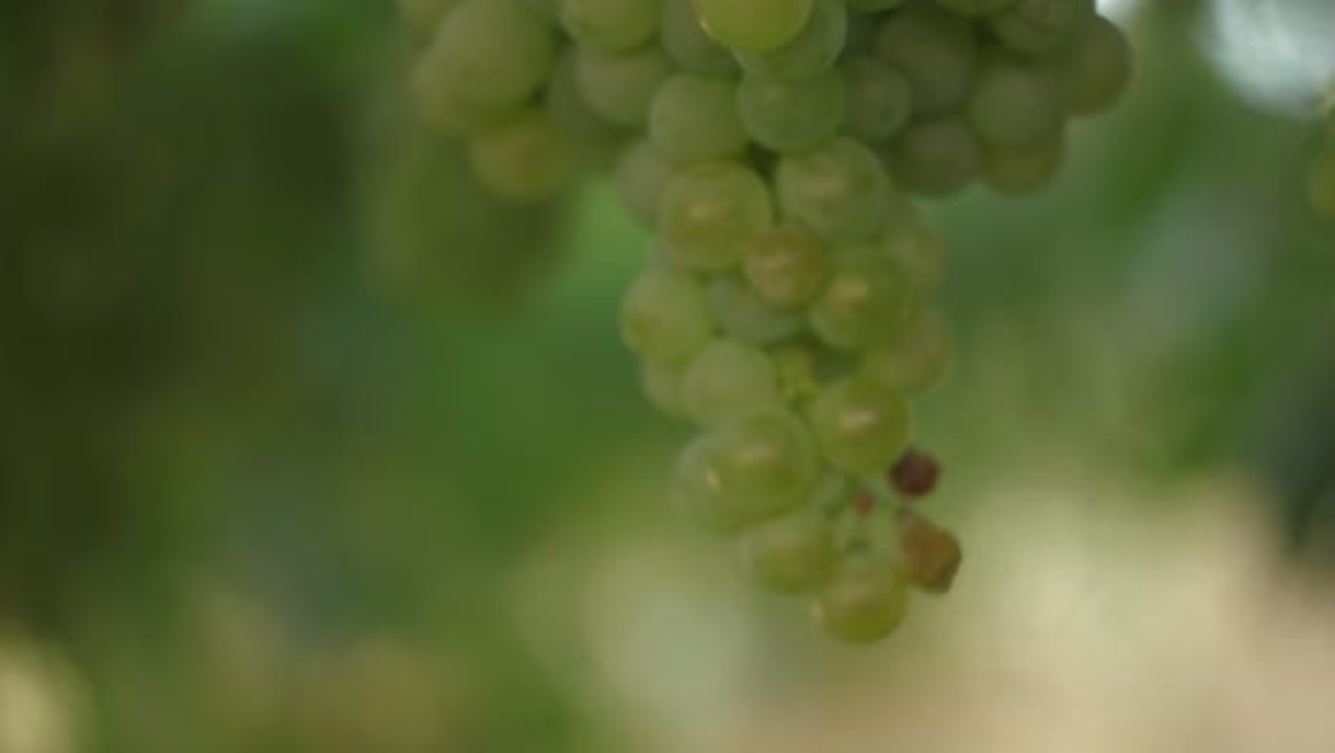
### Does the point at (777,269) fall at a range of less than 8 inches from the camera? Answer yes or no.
No.

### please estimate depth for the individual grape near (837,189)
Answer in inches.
17 inches.

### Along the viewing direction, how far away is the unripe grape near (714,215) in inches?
17 inches.

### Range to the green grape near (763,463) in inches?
17 inches.

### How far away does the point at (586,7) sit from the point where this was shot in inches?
17 inches.

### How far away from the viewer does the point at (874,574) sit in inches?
17 inches.

